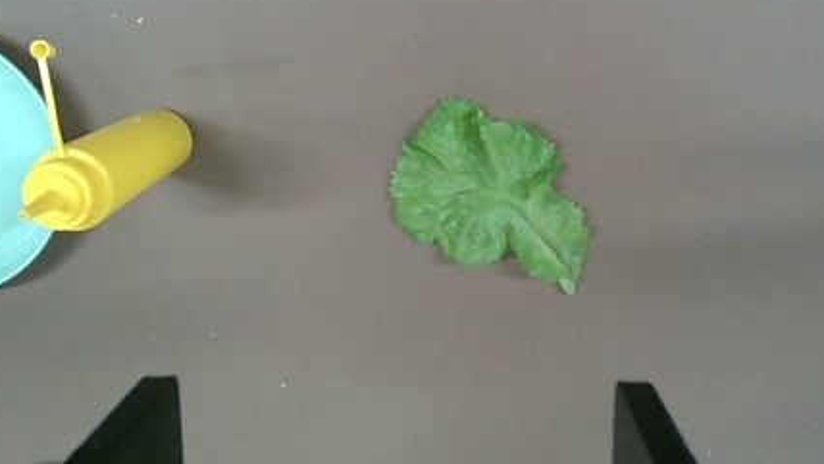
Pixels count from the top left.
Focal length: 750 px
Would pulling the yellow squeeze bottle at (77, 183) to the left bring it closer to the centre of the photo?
no
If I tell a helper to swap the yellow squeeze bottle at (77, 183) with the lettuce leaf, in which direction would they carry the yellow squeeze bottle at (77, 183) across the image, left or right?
right
